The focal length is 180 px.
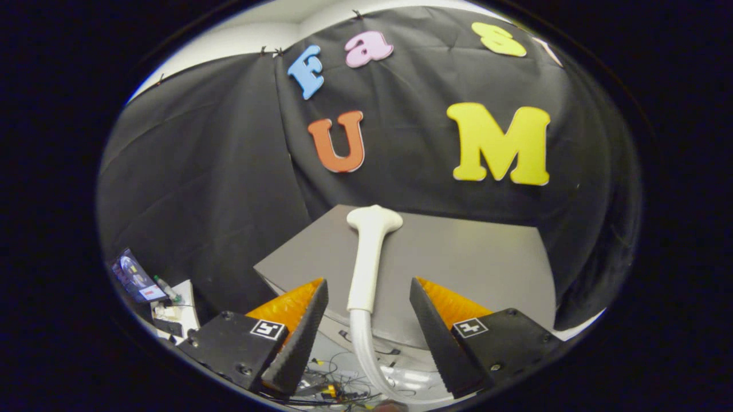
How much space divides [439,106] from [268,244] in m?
1.002

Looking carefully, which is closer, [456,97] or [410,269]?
[410,269]

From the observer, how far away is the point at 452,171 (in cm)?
59.5

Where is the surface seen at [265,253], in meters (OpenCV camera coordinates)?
(-0.540, 0.259, 0.799)

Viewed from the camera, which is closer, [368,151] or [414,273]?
[414,273]

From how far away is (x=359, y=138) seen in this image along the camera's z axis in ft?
2.177

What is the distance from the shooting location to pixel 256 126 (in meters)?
0.639

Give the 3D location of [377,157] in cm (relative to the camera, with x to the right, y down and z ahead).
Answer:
(2.0, -22.8, 68.3)

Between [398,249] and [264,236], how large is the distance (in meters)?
0.747

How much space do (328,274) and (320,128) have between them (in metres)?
0.681

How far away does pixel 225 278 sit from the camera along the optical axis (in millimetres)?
612

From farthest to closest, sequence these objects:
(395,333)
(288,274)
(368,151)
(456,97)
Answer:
(368,151)
(456,97)
(288,274)
(395,333)

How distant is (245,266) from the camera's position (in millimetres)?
709

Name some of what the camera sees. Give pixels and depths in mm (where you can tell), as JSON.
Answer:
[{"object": "small lit screen", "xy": [135, 277]}, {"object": "white plastic garment steamer wand", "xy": [369, 257], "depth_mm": 252}, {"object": "white box-like stand", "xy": [188, 310]}]

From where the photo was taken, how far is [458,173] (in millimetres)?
580

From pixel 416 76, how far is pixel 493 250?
0.628m

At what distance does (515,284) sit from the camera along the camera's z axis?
0.602 feet

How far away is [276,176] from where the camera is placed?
0.795m
